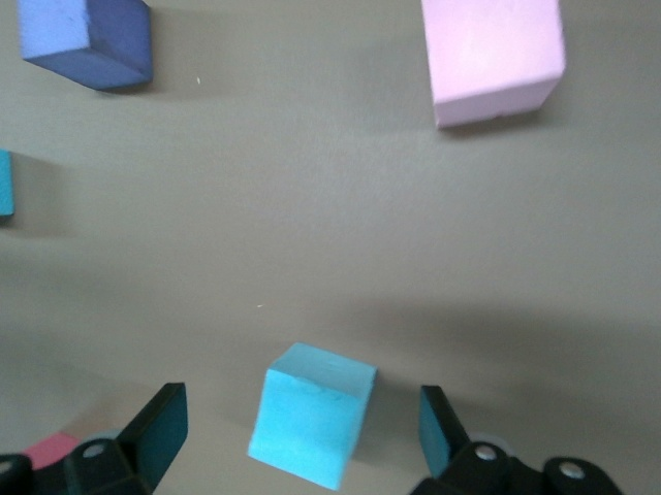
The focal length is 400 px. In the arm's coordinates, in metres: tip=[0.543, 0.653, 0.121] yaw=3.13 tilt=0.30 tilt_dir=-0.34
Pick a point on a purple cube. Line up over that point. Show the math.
Purple cube: pixel (88, 39)
Going straight down, the gripper lands at: (366, 328)
Error right in the image ≈ -0.173 m
Error up in the image ≈ 0.200 m
Image right, in the arm's axes = (cos(yaw), sin(yaw)) = (cos(3.13), sin(3.13)) = (-1.000, 0.012)
Image up, in the arm's axes = (-sin(yaw), cos(yaw)) = (-0.012, -1.000)
Move = error right × image right + error up × image up = -0.173 × (-1.000, 0.012) + 0.200 × (-0.012, -1.000) = (0.171, -0.202) m
Target = tip + move = (0.543, 0.653) + (0.171, -0.202) = (0.714, 0.451) m
Distance to move = √(0.171² + (-0.202)²) = 0.265 m
Lined up already (within 0.02 m)? 0.265 ≥ 0.02, so no
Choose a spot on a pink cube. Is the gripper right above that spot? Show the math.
Pink cube: pixel (496, 57)
Going straight down, the gripper lands at: (366, 328)
Error right in the image ≈ 0.081 m
Error up in the image ≈ 0.156 m
Image right, in the arm's axes = (cos(yaw), sin(yaw)) = (cos(3.13), sin(3.13)) = (-1.000, 0.012)
Image up, in the arm's axes = (-sin(yaw), cos(yaw)) = (-0.012, -1.000)
Move = error right × image right + error up × image up = 0.081 × (-1.000, 0.012) + 0.156 × (-0.012, -1.000) = (-0.083, -0.155) m
Target = tip + move = (0.543, 0.653) + (-0.083, -0.155) = (0.460, 0.498) m
Distance to move = √((-0.083)² + (-0.155)²) = 0.176 m
Lined up (within 0.02 m)? 0.176 ≥ 0.02, so no
